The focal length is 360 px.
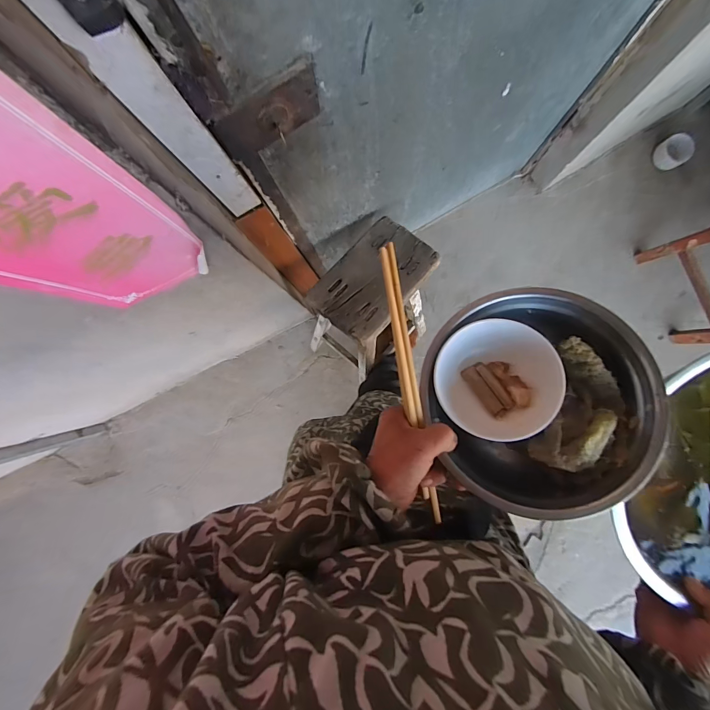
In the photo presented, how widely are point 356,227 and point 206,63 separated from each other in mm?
654

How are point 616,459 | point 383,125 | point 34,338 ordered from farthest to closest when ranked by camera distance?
1. point 383,125
2. point 34,338
3. point 616,459

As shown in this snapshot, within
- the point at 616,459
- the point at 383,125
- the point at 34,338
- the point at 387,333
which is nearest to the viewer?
the point at 616,459

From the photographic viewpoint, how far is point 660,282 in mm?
1230

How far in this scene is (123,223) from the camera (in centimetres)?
34.6

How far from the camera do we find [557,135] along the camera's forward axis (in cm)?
104.8

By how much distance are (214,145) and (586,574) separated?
5.177 feet

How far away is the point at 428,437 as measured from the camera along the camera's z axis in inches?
12.24

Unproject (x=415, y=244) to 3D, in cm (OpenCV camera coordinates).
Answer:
(14.1, -25.8, 84.7)

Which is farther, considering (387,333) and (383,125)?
(387,333)

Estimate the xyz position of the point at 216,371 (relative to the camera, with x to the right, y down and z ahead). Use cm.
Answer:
(-48.3, 5.6, 125.9)

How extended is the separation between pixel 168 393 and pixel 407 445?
3.865 feet

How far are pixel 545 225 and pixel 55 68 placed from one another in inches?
52.46

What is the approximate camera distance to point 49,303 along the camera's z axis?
1.340 ft

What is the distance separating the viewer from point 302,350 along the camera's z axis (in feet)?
4.224

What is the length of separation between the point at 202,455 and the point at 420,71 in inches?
50.10

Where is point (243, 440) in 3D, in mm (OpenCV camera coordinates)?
(-401, 306, 1295)

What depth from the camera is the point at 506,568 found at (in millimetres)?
278

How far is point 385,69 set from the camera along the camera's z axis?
45.8 cm

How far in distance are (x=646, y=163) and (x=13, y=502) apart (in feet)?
8.187

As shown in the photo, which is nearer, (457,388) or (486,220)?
(457,388)

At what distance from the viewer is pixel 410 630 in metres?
0.196

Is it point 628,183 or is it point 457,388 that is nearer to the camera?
point 457,388
